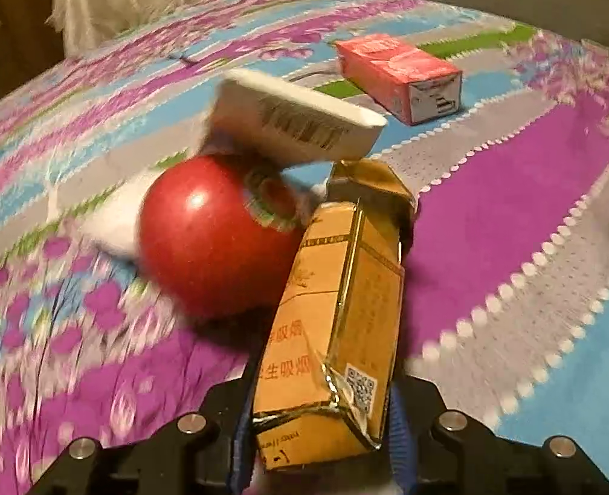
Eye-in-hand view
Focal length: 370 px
Guess how far the floral bedspread at (532, 240) is from the lens. Give it in m.
Answer:
0.174 m
Need to know the nearer one: the barcode at (296, 119) or point (345, 84).
Answer:
The barcode at (296, 119)
Straight-line distance, the barcode at (296, 119) to the pink carton at (402, 77) in m?
Answer:
0.177 m
From the camera, how far is the red apple at (215, 237) in m?
Answer:
0.143 m
Note to self: check how much farther point (128, 356) is from the camera than the crumpled gold cigarette pack at (333, 324). Give it in m.
Answer:
0.065 m
Is the camera more than 0.5 m away from the pink carton at (402, 77)? Return a boolean.
Answer:
False
At what distance from the camera does point (603, 127) appear in m?
Answer:
0.241 m
